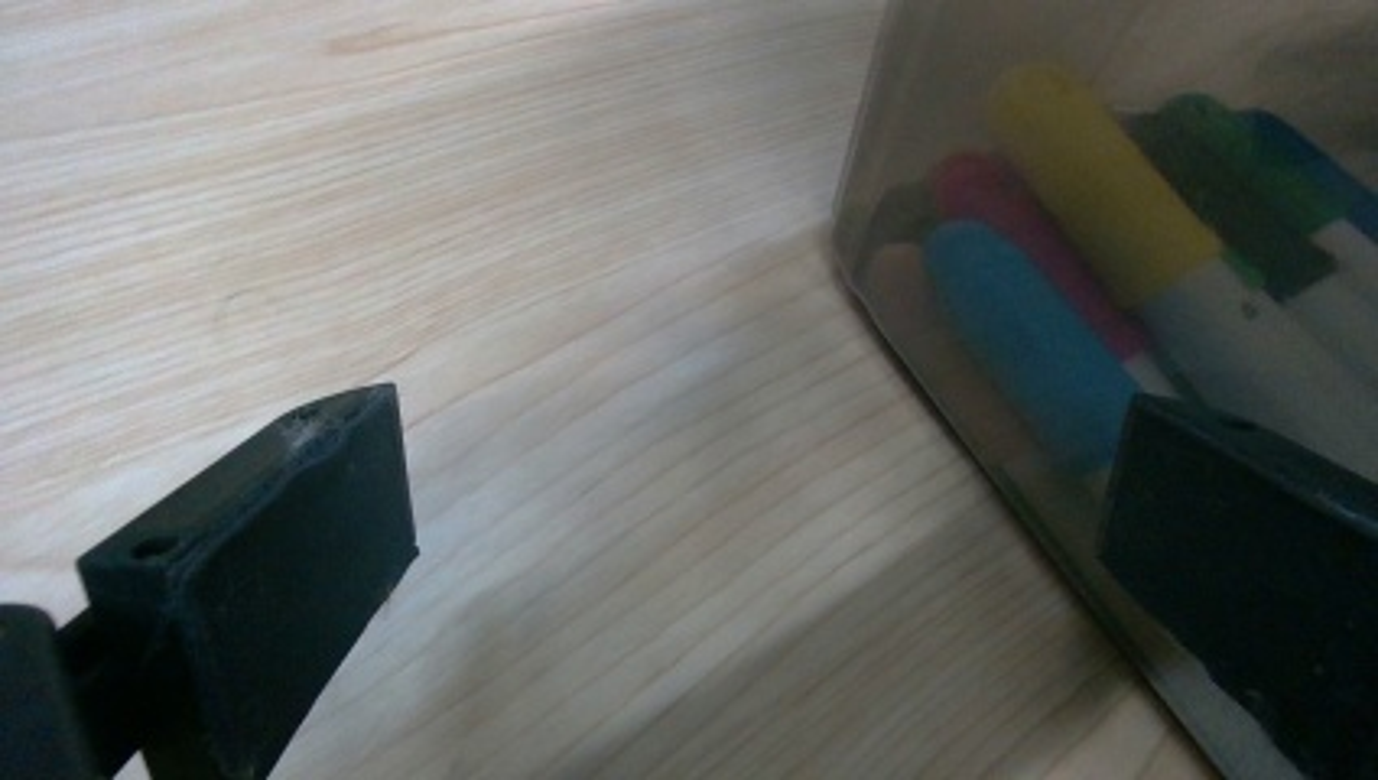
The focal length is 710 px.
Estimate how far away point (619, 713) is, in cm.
10.9
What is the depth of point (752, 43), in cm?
19.2
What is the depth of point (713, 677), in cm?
11.3
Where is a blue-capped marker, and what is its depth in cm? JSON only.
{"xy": [1061, 375], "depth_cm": 11.1}
